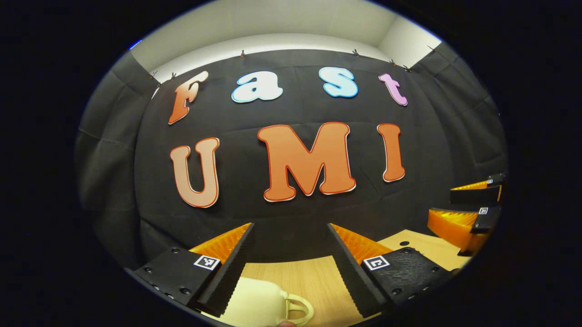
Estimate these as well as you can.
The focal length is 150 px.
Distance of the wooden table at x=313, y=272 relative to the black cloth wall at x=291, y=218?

about 32.5 cm

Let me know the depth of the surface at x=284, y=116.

about 57.8 cm

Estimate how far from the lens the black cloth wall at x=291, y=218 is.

about 57.7 cm

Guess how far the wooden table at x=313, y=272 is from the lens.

about 47.9 cm

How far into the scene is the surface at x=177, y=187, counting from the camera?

about 54.1 cm

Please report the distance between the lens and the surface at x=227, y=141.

about 56.1 cm

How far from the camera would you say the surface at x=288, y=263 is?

about 59.0 cm

